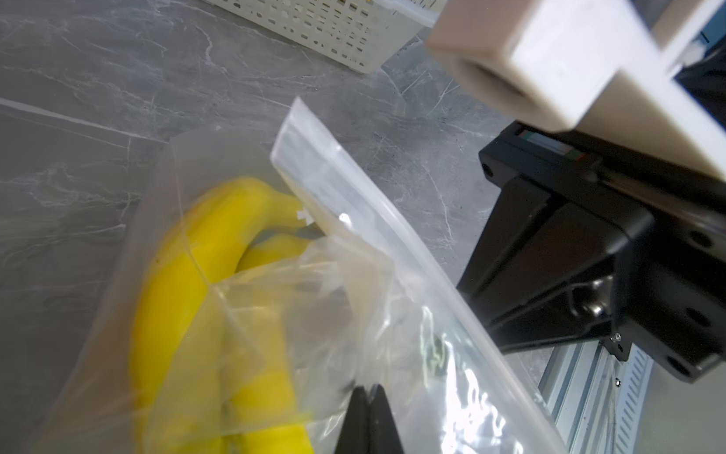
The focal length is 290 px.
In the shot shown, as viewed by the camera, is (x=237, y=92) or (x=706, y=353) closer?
(x=706, y=353)

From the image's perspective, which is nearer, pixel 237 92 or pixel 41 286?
pixel 41 286

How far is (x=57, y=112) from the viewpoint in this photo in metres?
0.211

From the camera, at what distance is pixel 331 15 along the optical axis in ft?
0.866

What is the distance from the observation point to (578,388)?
330 millimetres

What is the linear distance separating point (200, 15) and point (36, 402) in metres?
0.298

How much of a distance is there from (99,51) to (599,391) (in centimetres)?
58.5

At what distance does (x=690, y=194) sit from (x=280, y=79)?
30.2 centimetres

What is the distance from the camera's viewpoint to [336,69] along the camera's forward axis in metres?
0.327

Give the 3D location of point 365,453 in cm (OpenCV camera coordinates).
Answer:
(0.1, 4.9, 6.6)

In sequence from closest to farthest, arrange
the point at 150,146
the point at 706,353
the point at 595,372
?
the point at 706,353, the point at 150,146, the point at 595,372

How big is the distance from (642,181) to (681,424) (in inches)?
20.53

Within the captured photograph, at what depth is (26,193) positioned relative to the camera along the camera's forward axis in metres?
0.191

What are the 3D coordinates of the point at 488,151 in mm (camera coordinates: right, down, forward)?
(58, -32, 134)

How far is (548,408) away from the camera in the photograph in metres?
0.305

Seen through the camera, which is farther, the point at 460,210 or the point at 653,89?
the point at 460,210

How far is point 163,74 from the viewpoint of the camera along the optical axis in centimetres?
25.0

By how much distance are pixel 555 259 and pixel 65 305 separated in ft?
0.853

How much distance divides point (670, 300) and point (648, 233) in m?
0.033

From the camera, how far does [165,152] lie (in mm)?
231

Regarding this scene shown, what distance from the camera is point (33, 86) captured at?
0.211m

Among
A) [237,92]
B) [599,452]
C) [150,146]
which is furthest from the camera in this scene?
[599,452]

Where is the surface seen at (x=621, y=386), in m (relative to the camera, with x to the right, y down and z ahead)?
(0.325, 0.188, 0.358)
